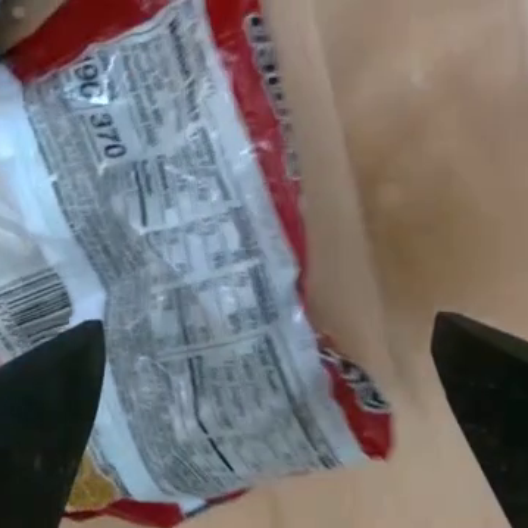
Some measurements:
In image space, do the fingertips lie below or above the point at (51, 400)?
Above.
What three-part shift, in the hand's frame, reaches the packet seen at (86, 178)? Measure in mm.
42 millimetres to the left, 35 millimetres up, 17 millimetres forward.
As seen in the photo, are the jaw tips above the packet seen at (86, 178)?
No.
